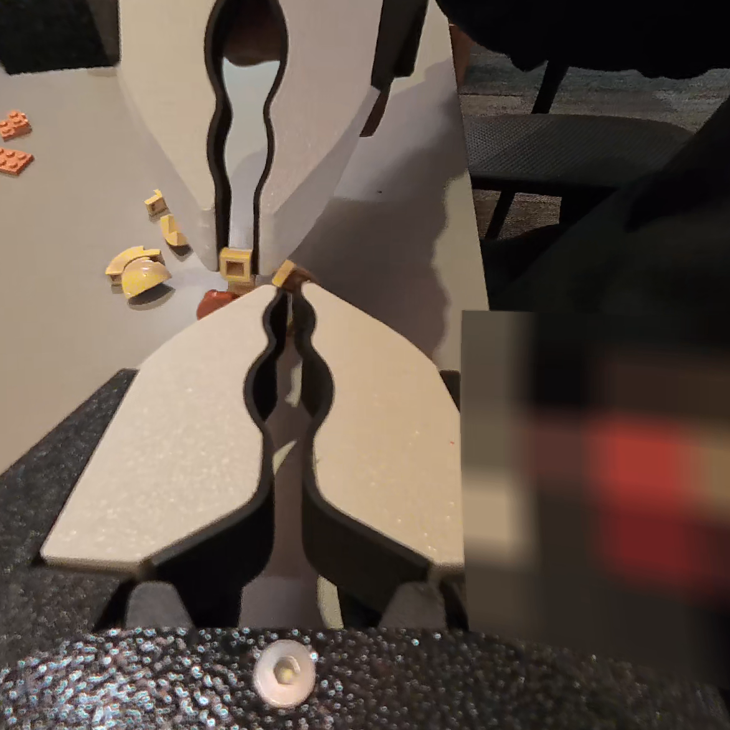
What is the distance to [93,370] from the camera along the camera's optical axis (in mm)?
193

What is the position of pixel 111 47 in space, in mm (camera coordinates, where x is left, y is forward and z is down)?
(61, 107, -77)

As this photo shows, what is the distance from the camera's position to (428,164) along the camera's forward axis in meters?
0.273

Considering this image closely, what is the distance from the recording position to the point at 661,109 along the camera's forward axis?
1725 millimetres

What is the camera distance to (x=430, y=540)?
0.228ft

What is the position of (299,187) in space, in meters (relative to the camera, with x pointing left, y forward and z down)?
(0.018, 0.122, -0.045)

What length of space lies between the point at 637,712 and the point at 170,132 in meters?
0.132

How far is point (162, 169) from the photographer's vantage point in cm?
12.0

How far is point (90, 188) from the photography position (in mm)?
245

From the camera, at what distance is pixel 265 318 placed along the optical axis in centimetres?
10.8

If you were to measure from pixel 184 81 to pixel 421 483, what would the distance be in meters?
0.106

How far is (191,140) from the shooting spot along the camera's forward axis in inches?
4.54

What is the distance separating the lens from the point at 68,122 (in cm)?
27.2

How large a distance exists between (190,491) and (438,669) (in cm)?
3.8

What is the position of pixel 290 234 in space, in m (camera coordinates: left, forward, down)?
(0.021, 0.130, -0.036)
